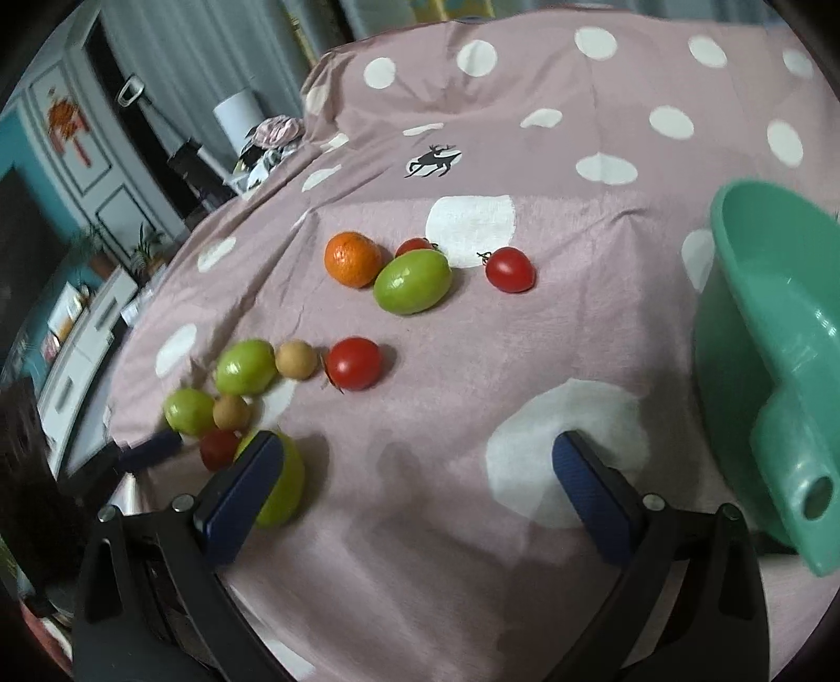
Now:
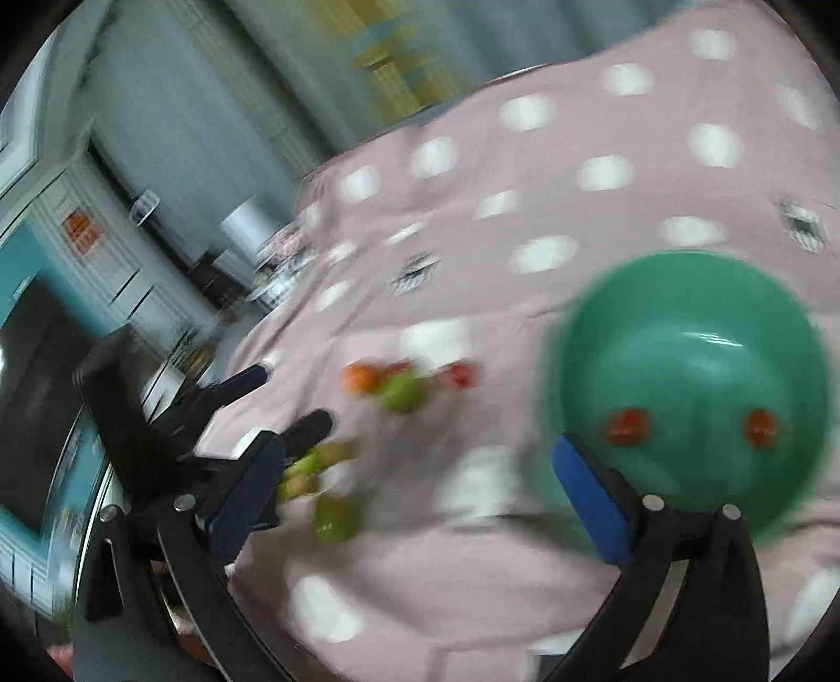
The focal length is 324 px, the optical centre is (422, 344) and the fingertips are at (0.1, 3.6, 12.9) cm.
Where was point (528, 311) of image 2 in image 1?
[620, 207]
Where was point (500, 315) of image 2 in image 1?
[568, 206]
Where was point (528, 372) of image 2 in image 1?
[614, 281]
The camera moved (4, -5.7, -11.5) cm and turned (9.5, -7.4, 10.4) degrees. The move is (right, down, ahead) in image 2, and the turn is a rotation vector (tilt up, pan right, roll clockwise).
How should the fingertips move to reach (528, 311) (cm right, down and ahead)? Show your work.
Match in image 1: (620, 207)
Lens distortion: too large to triangulate
Estimated depth ~ 28.5 cm
Right of the camera ~ 9.8 cm
Down from the camera ~ -3.0 cm
From the fingertips = (right, down, depth) - fingertips = (9.8, -3.0, 28.5) - (0.1, 3.6, 12.9) = (9.7, -6.6, 15.6) cm
Would the fingertips close on that exact spot? no
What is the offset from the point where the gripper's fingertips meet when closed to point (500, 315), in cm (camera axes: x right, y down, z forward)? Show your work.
Match in image 1: (568, 206)
Lens distortion: too large to triangulate
Estimated depth ~ 30.4 cm
Right of the camera ~ 7.6 cm
Down from the camera ~ -2.8 cm
From the fingertips = (right, down, depth) - fingertips = (7.6, -2.8, 30.4) - (0.1, 3.6, 12.9) = (7.5, -6.4, 17.5) cm
Would the fingertips close on that exact spot? no
